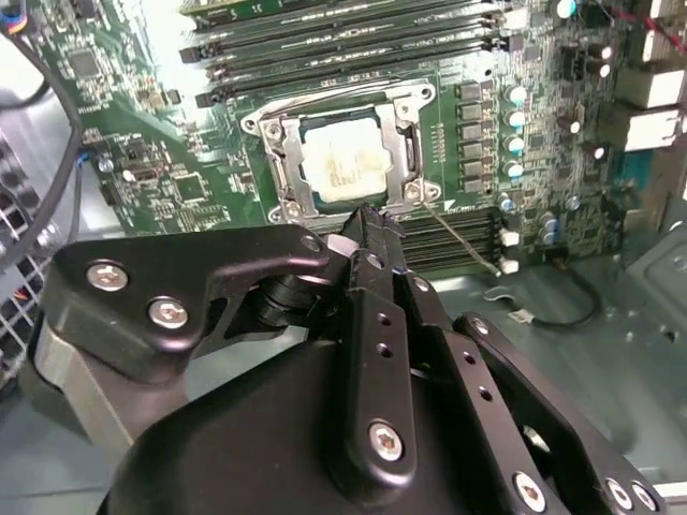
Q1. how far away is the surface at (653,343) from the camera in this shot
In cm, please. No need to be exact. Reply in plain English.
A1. Approximately 20 centimetres.

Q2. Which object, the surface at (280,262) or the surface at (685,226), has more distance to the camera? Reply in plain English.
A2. I think the surface at (685,226).

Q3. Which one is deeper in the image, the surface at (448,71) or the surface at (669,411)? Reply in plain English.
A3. The surface at (448,71) is deeper.

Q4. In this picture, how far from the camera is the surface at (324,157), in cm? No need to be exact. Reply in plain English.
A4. Approximately 23 centimetres.

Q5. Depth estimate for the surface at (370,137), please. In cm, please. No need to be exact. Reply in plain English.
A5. 22 centimetres, roughly.

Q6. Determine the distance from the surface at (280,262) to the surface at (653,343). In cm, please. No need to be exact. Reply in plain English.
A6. ~20 centimetres

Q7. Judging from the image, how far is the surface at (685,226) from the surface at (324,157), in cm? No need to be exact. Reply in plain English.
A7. They're about 18 centimetres apart.

